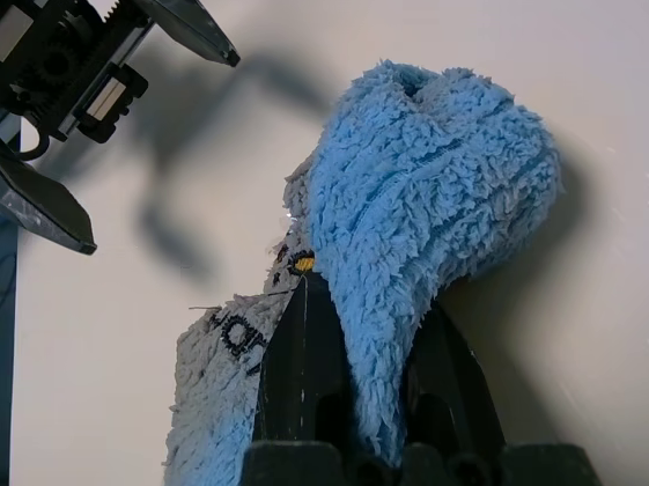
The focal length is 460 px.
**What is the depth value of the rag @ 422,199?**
9.2 centimeters.

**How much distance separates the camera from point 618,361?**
10.8 centimeters.

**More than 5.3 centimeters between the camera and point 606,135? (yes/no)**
Yes.

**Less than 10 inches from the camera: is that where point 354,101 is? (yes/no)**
Yes.

